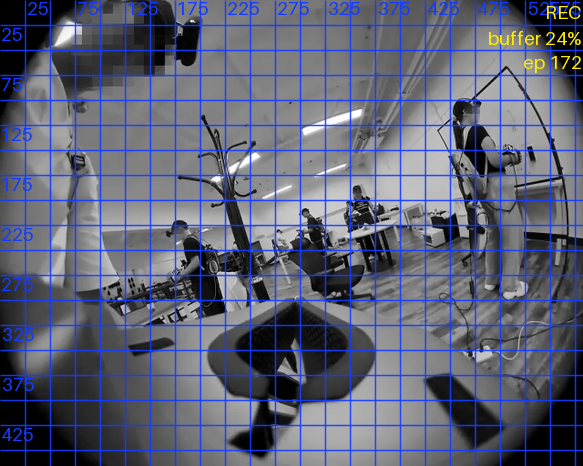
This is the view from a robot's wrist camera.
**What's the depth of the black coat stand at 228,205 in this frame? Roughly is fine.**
56 centimetres.

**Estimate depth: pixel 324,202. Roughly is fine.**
539 centimetres.

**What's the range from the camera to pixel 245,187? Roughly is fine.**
495 centimetres.

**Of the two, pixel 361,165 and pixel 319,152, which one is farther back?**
Pixel 361,165.

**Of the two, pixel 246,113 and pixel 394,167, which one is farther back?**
Pixel 394,167.

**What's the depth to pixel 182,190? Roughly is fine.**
329 centimetres.

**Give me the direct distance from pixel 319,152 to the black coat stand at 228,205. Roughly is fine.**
453 centimetres.

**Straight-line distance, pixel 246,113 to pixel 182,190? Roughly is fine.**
282 centimetres.

